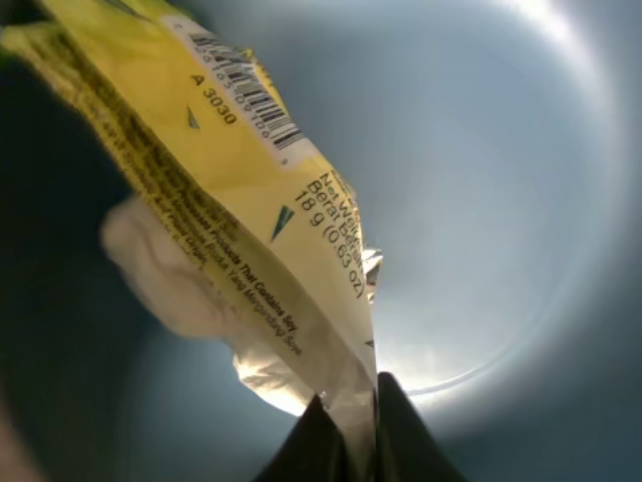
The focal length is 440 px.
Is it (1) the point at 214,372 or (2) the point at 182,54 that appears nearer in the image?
(2) the point at 182,54

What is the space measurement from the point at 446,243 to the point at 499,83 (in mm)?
54

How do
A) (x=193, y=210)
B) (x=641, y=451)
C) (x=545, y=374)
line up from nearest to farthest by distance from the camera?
(x=193, y=210) → (x=641, y=451) → (x=545, y=374)

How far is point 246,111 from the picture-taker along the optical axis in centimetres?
8.0

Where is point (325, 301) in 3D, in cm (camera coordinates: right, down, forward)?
(0.1, 1.1, 7.8)

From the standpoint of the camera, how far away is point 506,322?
15.0cm

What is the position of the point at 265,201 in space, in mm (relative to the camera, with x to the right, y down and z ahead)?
(-9, -7, 75)

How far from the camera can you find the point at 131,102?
67 millimetres

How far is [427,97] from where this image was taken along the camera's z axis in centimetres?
13.4

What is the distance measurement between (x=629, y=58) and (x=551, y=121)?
2.7 centimetres

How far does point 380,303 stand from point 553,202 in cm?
7.0

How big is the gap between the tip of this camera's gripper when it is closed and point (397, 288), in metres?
0.054

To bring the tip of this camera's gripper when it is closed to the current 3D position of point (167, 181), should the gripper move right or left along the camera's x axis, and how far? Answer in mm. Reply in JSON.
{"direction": "left", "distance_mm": 31}

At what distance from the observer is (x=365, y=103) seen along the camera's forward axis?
0.432 ft

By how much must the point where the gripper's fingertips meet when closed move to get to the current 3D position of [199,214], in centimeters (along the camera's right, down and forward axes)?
(-2.6, -3.8, -2.3)

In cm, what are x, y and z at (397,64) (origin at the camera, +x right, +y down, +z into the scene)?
(2.3, -5.3, 13.0)

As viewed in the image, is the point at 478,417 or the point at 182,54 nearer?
the point at 182,54

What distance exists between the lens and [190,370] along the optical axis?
0.434 feet

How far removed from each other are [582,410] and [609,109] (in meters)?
0.100

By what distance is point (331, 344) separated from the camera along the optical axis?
7.9 centimetres

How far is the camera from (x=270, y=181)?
0.077m

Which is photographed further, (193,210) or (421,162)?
(421,162)

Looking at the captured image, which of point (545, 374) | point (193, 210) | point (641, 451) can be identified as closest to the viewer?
point (193, 210)

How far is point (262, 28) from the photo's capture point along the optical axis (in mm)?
122

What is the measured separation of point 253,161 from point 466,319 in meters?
0.103

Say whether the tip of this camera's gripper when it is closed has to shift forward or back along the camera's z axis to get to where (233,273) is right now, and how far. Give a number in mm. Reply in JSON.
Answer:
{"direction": "back", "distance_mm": 20}

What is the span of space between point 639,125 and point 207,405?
0.162 meters
